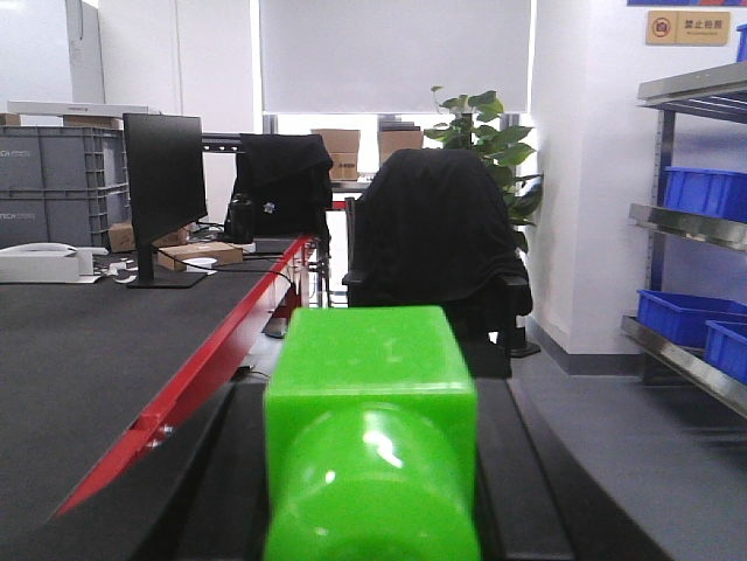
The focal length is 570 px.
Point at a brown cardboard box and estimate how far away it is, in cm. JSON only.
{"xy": [222, 251], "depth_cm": 191.7}
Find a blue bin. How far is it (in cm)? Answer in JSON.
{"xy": [727, 338], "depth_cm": 214.6}
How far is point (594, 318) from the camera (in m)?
2.906
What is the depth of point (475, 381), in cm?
10.7
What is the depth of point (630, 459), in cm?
221.6
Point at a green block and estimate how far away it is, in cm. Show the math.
Pixel: (371, 397)
Opposite edges: (266, 433), (475, 433)
Apparent size = 475 - 266 = 209 px
True size ≈ 3.0 cm
Depth = focal length * true size / apparent size = 570 * 3.0 / 209 = 8.2 cm
